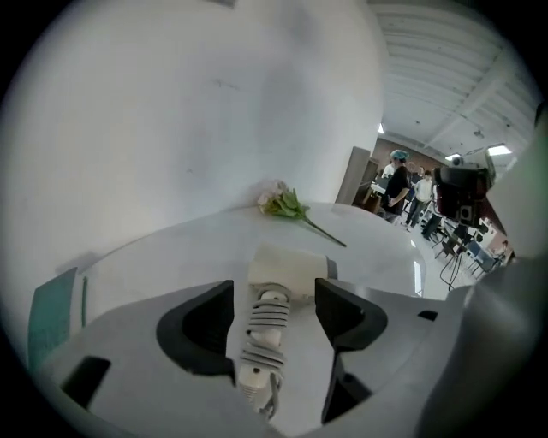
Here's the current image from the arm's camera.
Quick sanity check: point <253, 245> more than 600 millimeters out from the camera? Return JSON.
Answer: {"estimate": false}
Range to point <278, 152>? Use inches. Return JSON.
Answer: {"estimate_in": 15.7}
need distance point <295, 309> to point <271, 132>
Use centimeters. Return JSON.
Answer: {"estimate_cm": 43.1}
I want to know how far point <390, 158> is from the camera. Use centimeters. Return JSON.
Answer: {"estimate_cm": 399.6}
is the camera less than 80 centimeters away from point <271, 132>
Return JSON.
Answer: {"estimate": true}
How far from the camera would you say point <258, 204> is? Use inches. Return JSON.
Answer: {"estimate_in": 17.5}
